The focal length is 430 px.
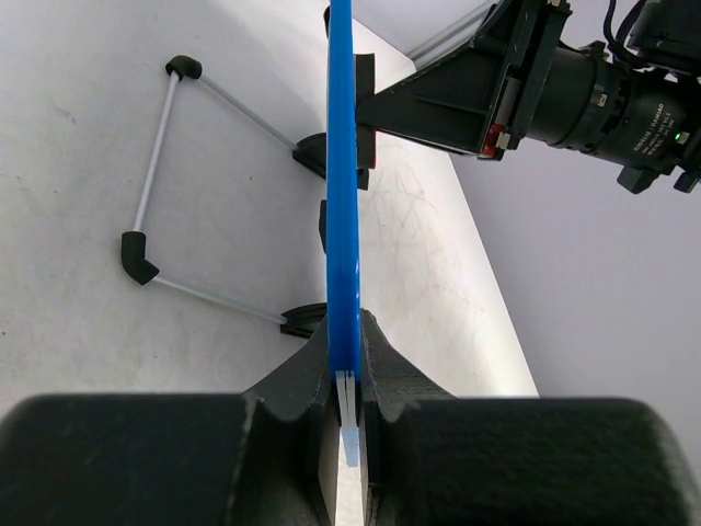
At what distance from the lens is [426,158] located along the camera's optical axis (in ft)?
2.05

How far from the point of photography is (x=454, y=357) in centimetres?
47.5

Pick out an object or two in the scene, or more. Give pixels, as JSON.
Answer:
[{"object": "thin wire stand", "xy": [134, 254]}]

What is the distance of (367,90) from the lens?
27.1 centimetres

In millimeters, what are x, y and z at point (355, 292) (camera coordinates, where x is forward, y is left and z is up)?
(96, 0, -5)

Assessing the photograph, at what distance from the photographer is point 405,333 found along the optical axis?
40.2 centimetres

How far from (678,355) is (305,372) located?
0.77m

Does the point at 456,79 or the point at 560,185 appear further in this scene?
the point at 560,185

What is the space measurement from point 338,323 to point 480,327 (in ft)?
1.71

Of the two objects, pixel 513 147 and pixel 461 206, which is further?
pixel 461 206

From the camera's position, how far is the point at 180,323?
21.4 cm

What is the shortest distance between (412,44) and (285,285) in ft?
2.06

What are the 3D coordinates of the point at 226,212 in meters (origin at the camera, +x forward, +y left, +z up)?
(0.265, 0.079, 0.036)

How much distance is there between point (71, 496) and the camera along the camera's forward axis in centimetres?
2.9

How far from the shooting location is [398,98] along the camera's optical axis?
10.44 inches

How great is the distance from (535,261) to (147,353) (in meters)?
0.68

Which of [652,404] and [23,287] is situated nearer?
[23,287]

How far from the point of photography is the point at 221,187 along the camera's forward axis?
26.9 cm
